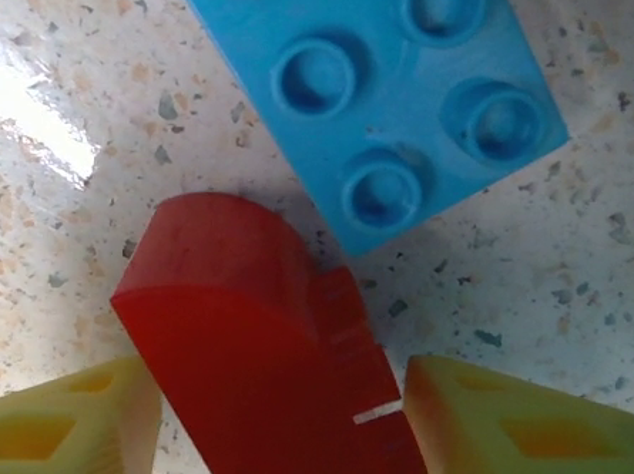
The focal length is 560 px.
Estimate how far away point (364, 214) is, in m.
0.069
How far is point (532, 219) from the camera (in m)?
0.092
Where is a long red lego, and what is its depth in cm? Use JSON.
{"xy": [257, 343], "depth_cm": 7.2}
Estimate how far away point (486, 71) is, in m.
0.065
